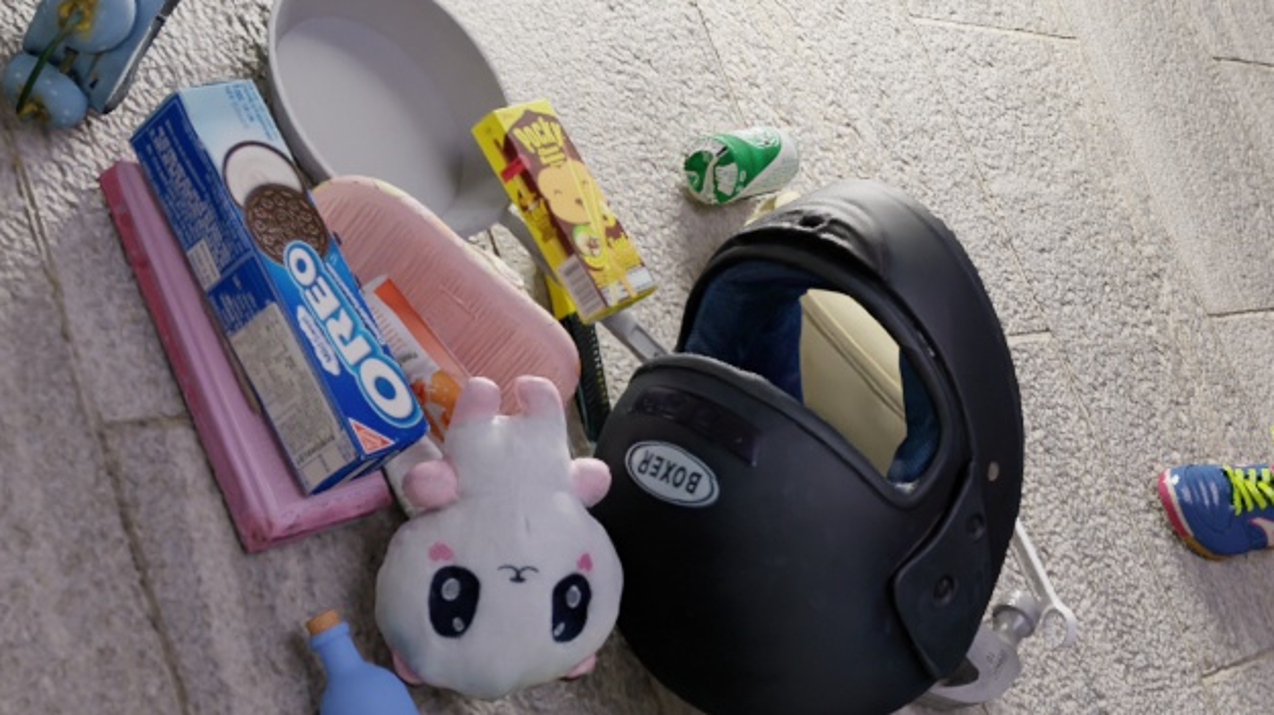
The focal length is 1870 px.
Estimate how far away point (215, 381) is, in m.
1.024
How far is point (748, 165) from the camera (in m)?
1.407
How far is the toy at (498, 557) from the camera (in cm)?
103.4
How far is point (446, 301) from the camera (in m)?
1.077
